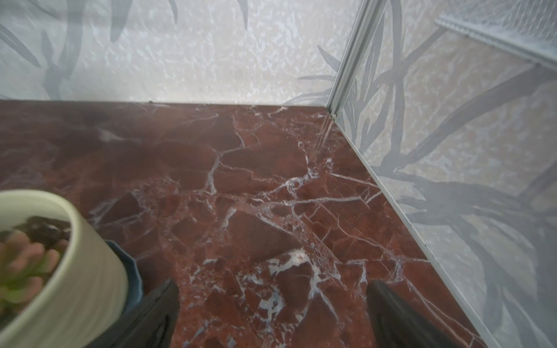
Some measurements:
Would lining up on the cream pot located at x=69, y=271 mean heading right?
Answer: no
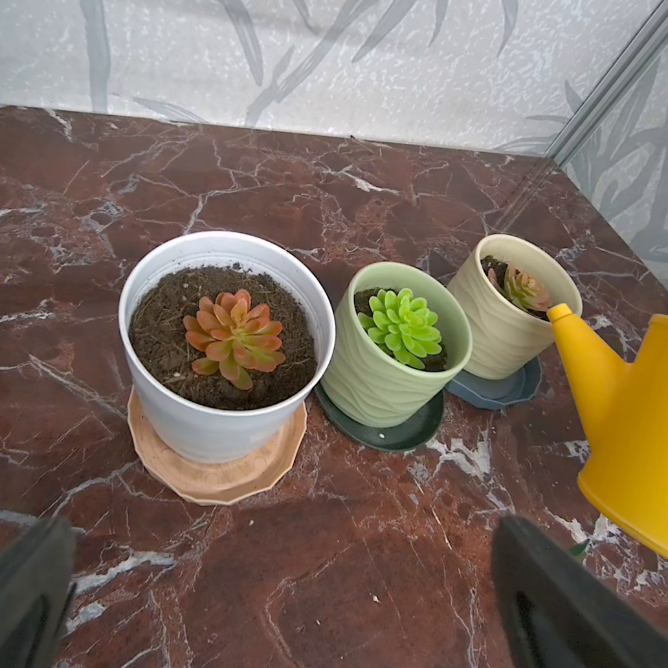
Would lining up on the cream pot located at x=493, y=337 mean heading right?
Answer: yes
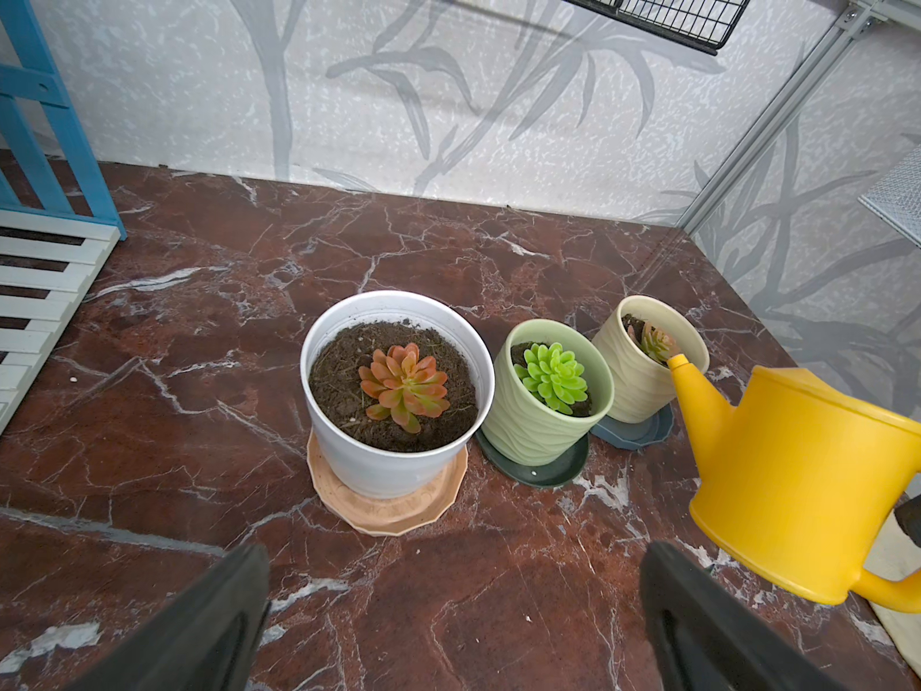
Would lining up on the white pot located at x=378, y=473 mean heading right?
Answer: no
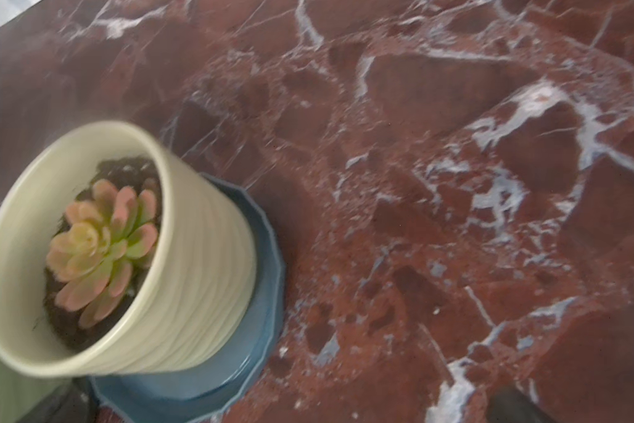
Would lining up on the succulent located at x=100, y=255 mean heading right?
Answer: no
